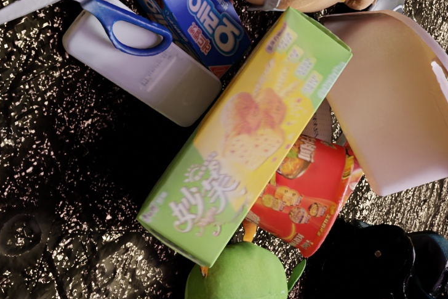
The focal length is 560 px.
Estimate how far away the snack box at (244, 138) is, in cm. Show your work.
Endpoints: (319, 23), (168, 247)
Physical size ≈ 24.2 cm
Apparent size = sqrt((319 - 168)^2 + (247 - 23)^2) = 270 px
Distance from the camera = focal length * physical size / apparent size = 560 * 24.2 / 270 = 50.2 cm
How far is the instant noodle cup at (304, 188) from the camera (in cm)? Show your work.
Endpoints: (347, 145), (285, 242)
Physical size ≈ 13.2 cm
Apparent size = sqrt((347 - 285)^2 + (242 - 145)^2) = 115 px
Distance from the camera = focal length * physical size / apparent size = 560 * 13.2 / 115 = 64.3 cm
